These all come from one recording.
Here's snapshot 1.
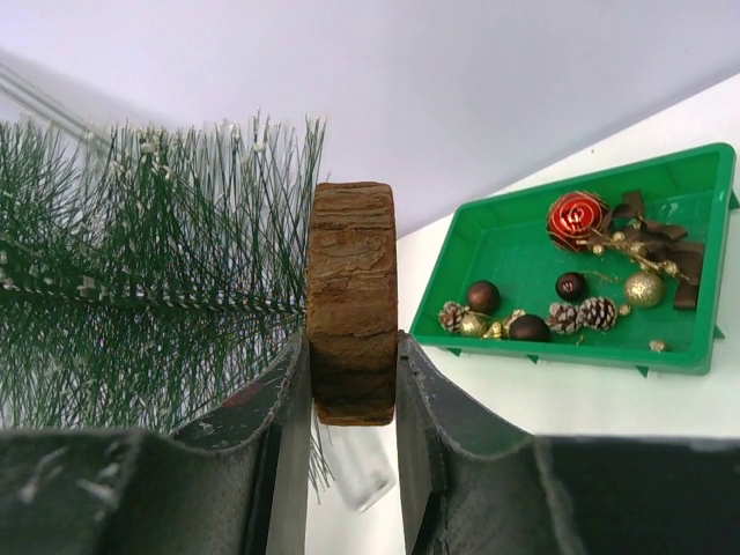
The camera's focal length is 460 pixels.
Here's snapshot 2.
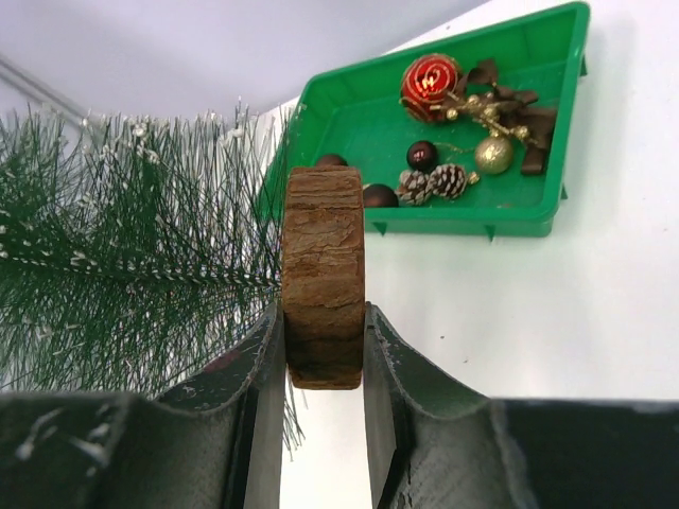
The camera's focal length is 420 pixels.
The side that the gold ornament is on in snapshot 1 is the right.
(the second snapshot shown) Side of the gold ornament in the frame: right.
